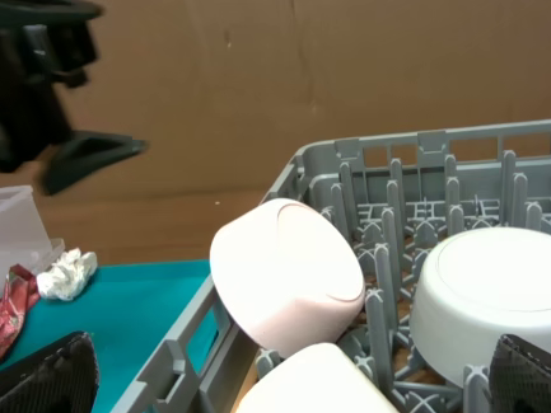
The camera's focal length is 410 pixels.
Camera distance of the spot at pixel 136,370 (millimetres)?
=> roughly 360 millimetres
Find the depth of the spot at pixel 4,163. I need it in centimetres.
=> roughly 29.3 centimetres
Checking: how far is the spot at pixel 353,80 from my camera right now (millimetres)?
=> roughly 561 millimetres
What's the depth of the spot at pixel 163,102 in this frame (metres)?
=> roughly 0.652 metres
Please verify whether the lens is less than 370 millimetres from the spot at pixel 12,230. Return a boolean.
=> false
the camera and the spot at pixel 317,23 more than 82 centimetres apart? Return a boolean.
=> false
